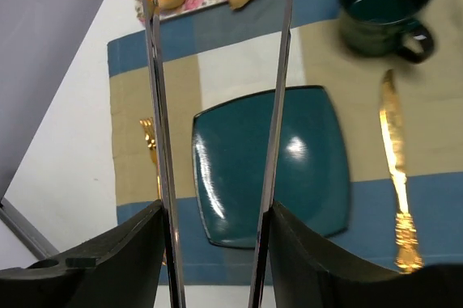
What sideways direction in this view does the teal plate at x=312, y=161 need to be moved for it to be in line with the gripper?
left
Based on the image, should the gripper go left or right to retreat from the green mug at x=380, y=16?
left
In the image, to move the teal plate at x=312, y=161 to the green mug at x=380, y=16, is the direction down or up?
up
